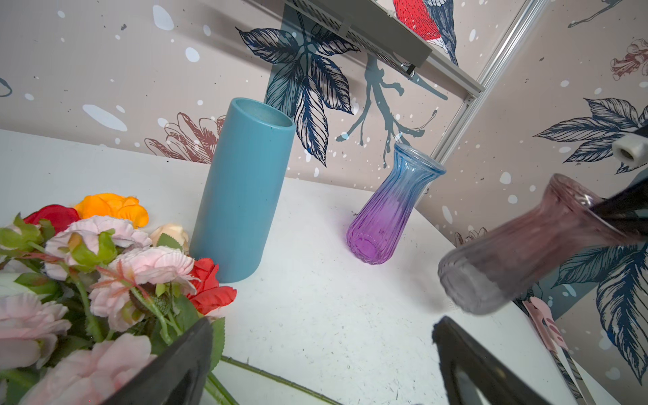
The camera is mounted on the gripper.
<question>Which one is more in the foreground, the spot at pixel 118,303 or the spot at pixel 301,97? Use a full sentence.</question>
<answer>Of the spot at pixel 118,303 and the spot at pixel 301,97, the camera is closer to the spot at pixel 118,303.</answer>
<question>Which one is more in the foreground, the spot at pixel 54,75 or the spot at pixel 482,171? Use a full sentence.</question>
<answer>Of the spot at pixel 54,75 and the spot at pixel 482,171, the camera is closer to the spot at pixel 54,75.</answer>
<question>Which one is more in the foreground, the spot at pixel 70,299 or the spot at pixel 568,389? Use a full sentence.</question>
<answer>Of the spot at pixel 70,299 and the spot at pixel 568,389, the camera is closer to the spot at pixel 70,299.</answer>
